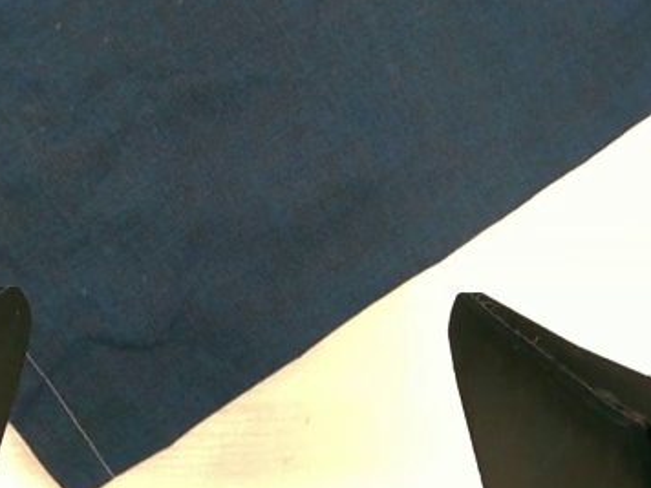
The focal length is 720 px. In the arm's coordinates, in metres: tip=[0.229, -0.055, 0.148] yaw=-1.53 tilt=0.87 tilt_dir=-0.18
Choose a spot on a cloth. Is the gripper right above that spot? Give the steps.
Cloth: at (181, 55)
Spot straight below the gripper: (168, 254)
Offset right in the picture ≈ 0.005 m
Offset up in the picture ≈ 0.077 m
Picture right, in the arm's axes = (cos(yaw), sin(yaw)) = (cos(-1.53), sin(-1.53)) = (0.041, -0.999)
Picture up, in the arm's axes = (-sin(yaw), cos(yaw)) = (0.999, 0.041)
Move = offset right × picture right + offset up × picture up = 0.005 × (0.041, -0.999) + 0.077 × (0.999, 0.041) = (0.077, -0.002) m
Target = tip + move = (0.229, -0.055) + (0.077, -0.002) = (0.306, -0.057) m
Distance to move = √(0.077² + (-0.002)²) = 0.077 m
Lined up (within 0.02 m)? 0.077 ≥ 0.02, so no
